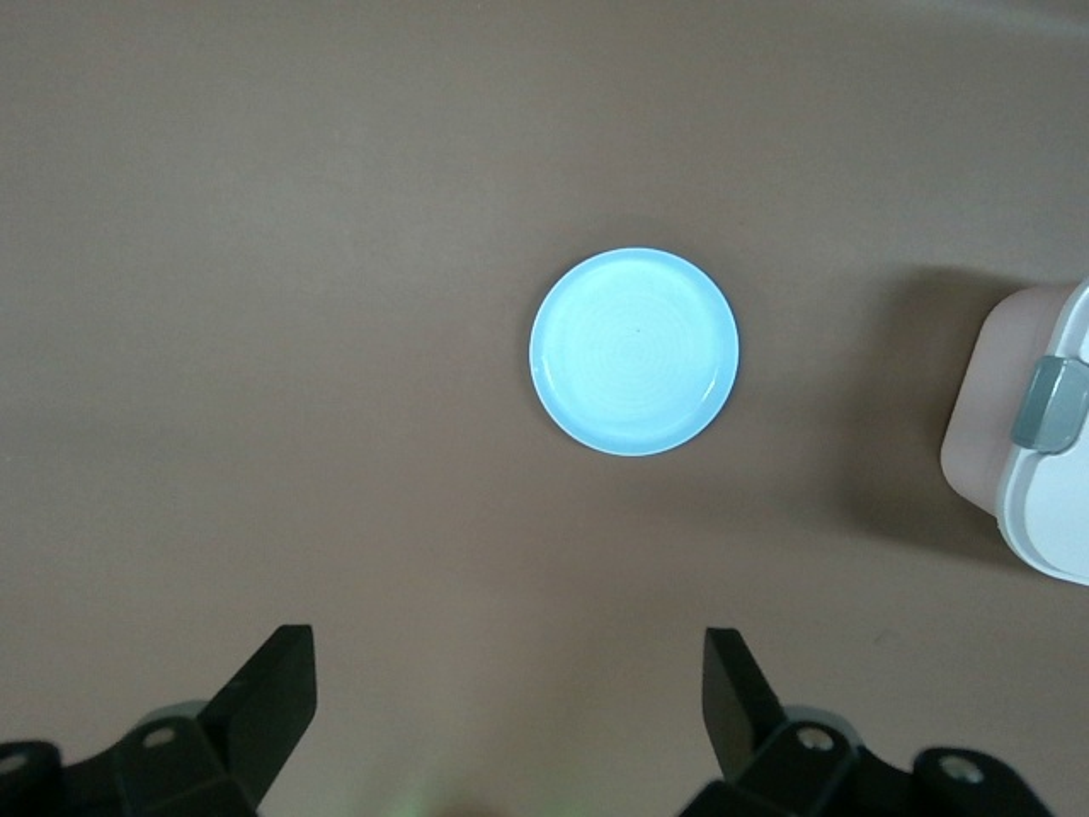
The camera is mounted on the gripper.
Looking at the picture, what's the actual width of the light blue plate?
Answer: About 18.7 centimeters, judging by the image.
